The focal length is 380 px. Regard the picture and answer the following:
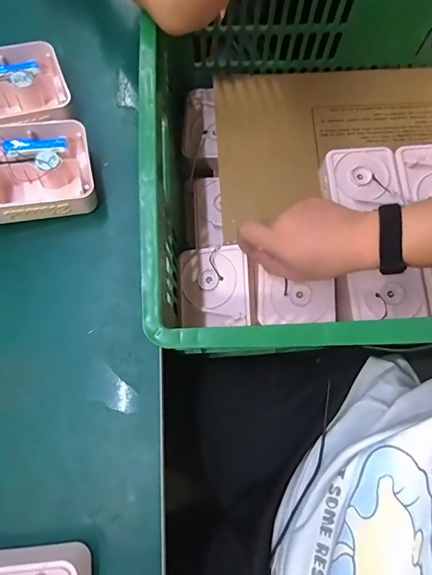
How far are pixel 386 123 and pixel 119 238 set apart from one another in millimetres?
449

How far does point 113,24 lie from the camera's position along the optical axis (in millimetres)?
584

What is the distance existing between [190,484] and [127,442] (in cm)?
15.9

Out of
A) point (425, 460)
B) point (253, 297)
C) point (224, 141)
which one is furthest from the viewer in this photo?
point (224, 141)

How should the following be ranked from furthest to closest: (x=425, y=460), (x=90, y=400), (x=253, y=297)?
(x=253, y=297) > (x=90, y=400) > (x=425, y=460)

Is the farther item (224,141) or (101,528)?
(224,141)

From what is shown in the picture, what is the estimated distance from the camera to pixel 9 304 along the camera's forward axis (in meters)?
0.42

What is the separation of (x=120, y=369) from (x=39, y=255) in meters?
0.16

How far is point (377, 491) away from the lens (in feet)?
1.21

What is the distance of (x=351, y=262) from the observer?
406 mm

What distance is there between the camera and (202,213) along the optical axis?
581mm

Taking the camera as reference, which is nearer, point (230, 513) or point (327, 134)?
point (230, 513)

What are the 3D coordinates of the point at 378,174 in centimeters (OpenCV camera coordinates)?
(22.3, -15.6, 52.5)

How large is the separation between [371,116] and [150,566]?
652 millimetres

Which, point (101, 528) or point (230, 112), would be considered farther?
point (230, 112)

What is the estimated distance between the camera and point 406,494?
0.35 meters

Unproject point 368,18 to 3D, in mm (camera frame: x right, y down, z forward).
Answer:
(221, -391, 557)

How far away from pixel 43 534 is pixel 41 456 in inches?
2.76

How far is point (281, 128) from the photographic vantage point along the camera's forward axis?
0.59 m

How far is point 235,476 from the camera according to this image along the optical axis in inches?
19.50

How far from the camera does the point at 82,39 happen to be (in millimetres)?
595

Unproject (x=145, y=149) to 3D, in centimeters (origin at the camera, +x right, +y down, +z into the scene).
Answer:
(-7.1, -14.1, 39.0)

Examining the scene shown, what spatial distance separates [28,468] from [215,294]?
0.913 feet
